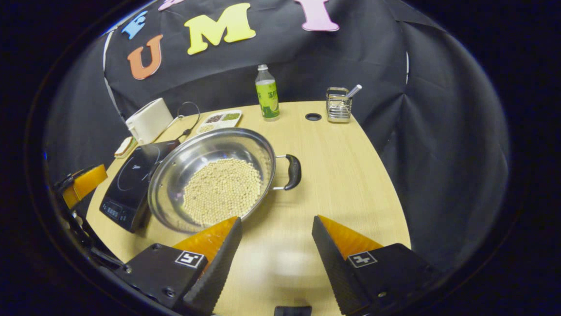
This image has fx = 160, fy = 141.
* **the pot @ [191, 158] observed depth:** 34.5 cm
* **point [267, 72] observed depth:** 41.5 cm
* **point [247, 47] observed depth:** 49.6 cm
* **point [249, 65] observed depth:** 56.3 cm
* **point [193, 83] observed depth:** 60.3 cm
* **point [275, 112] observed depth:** 50.1 cm
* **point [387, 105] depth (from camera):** 62.1 cm
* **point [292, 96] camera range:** 67.1 cm
